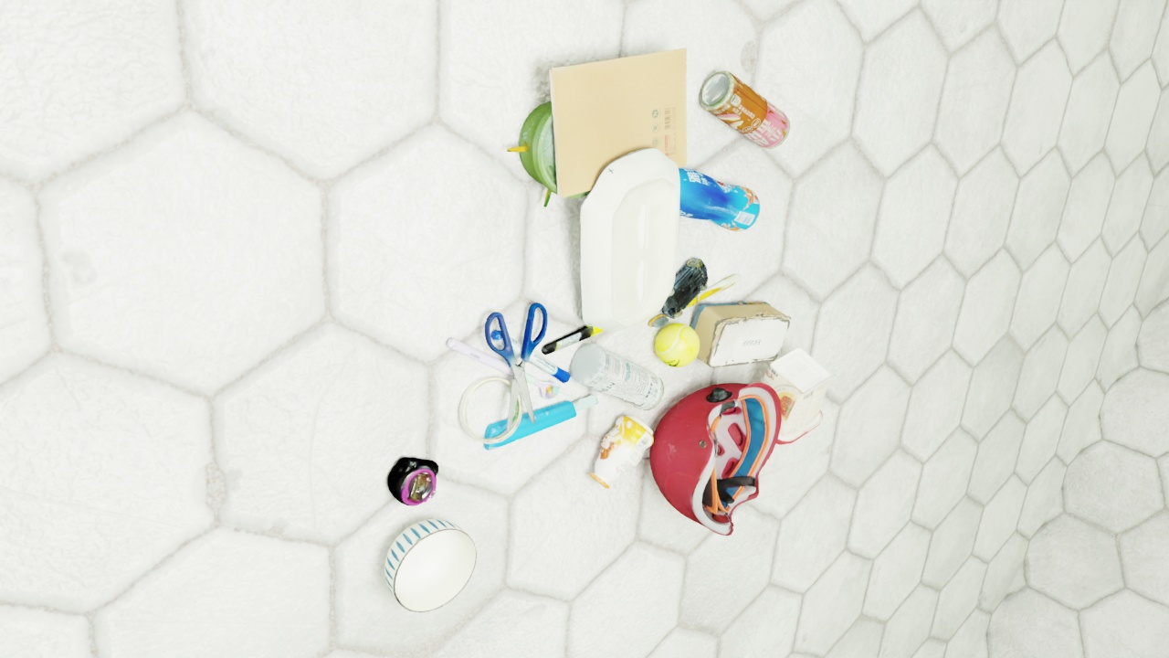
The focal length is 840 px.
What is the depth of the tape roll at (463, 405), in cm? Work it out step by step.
Endpoints: (491, 376), (491, 444)
Real size ≈ 8.8 cm
Apparent size = 444 − 376 = 68 px
Distance from the camera = focal length × real size / apparent size = 840 × 8.8 / 68 = 108.7 cm
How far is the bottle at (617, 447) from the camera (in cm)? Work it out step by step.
Endpoints: (641, 421), (597, 482)
Real size ≈ 11.0 cm
Apparent size = √((641 − 597)² + (482 − 421)²) = 75 px
Distance from the camera = focal length × real size / apparent size = 840 × 11.0 / 75 = 123.2 cm
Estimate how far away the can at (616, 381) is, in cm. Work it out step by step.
Endpoints: (573, 356), (661, 400)
Real size ≈ 13.8 cm
Apparent size = √((661 − 573)² + (400 − 356)²) = 98 px
Distance from the camera = focal length × real size / apparent size = 840 × 13.8 / 98 = 118.3 cm
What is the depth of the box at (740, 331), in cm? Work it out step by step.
Endpoints: (692, 327), (790, 322)
Real size ≈ 15.2 cm
Apparent size = √((790 − 692)² + (327 − 322)²) = 98 px
Distance from the camera = focal length × real size / apparent size = 840 × 15.2 / 98 = 130.3 cm
